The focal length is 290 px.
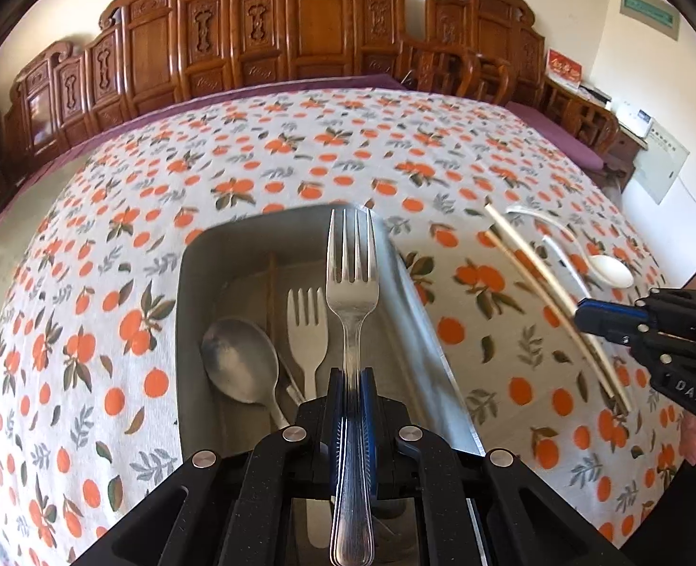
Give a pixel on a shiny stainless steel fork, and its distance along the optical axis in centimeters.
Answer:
[352, 285], 14.2 centimeters

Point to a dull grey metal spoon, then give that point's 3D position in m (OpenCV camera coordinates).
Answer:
(241, 361), at (-0.060, 0.043, 0.151)

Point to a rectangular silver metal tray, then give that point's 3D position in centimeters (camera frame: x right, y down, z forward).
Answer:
(196, 313), at (-8.8, 1.6, 15.3)

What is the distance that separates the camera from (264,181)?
0.29 m

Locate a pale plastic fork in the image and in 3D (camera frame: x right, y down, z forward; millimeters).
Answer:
[307, 332], at (-24, 30, 175)

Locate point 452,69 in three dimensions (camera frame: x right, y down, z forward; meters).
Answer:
(0.313, -0.663, 0.677)

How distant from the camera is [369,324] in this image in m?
0.19

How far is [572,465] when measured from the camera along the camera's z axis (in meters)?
0.13

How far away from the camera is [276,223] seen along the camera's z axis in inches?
7.15

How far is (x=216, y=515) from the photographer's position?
51 millimetres

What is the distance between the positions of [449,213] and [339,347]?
17.8 cm

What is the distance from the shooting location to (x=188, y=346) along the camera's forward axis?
0.431 ft

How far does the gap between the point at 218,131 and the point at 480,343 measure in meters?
0.45

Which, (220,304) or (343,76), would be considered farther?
(343,76)

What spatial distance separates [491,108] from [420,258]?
1.998 feet

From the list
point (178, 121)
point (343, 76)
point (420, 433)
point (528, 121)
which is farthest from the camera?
point (343, 76)

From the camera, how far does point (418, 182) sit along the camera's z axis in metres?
0.30

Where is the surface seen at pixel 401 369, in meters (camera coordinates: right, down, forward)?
(0.033, 0.053, 0.173)

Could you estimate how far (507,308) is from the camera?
0.21 m

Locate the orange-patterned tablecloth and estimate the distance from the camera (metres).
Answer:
[115, 266], 0.217 metres

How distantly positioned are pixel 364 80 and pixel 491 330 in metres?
1.12

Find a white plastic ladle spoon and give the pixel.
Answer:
(609,270)

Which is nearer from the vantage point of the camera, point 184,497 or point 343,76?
point 184,497
